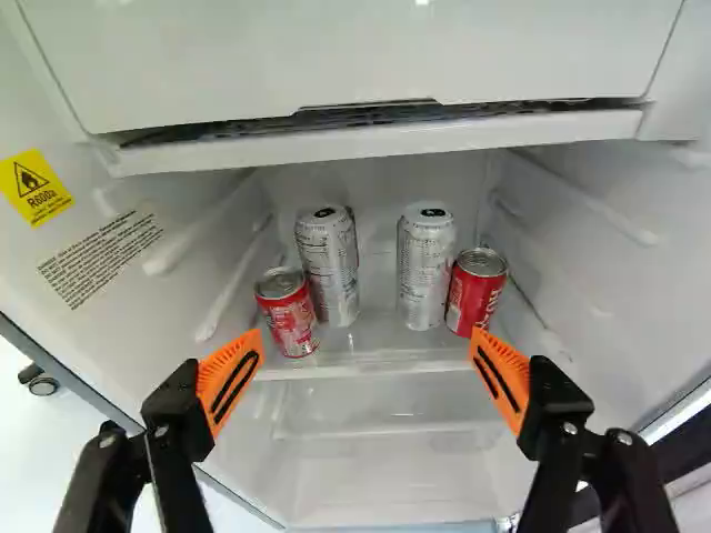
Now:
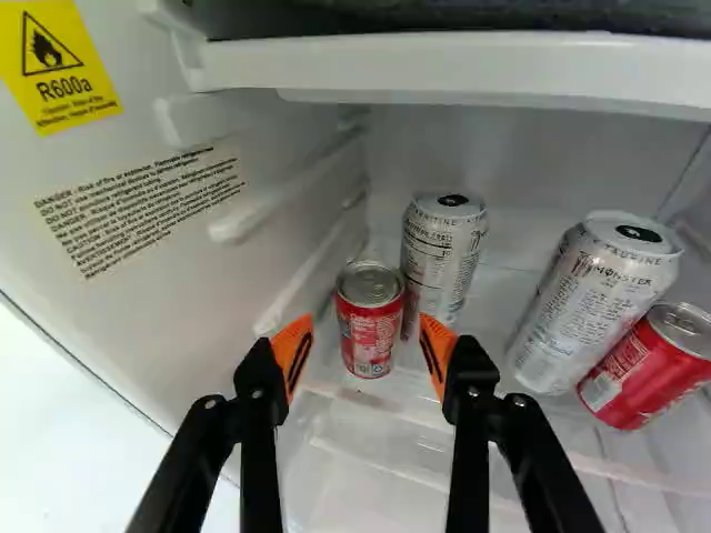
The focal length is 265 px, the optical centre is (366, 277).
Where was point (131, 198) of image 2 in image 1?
[89, 255]
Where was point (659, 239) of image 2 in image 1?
[444, 213]
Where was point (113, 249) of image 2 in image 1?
[84, 289]
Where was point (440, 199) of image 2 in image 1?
[316, 213]
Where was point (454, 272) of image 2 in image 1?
[337, 261]
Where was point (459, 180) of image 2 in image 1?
[344, 192]
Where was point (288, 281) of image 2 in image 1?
[216, 297]
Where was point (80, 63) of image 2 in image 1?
[47, 182]
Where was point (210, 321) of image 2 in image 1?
[158, 333]
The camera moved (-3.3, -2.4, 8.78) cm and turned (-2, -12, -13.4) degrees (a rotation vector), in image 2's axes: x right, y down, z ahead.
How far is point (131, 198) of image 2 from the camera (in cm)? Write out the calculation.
Match in image 1: (89, 255)
Lens distortion: small
Corrected for the turn = (89, 255) rotated by (2, 12, 13.4) degrees = (195, 202)
Parallax in x = 195 - 131 = 64 px
Pixels from centre = 195 - 366 = -171 px
Depth = (focal length * move right - pixels from centre * move ahead) / parallax = (265 * (-3.3) - (-171) * 8.78) / 64 = (-874.5 - (-1501.38)) / 64 = 626.88 / 64 = 9.8 cm
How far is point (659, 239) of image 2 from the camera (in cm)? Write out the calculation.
Match in image 1: (444, 213)
Lens distortion: too large to triangulate
Estimated depth ≈ 16.0 cm
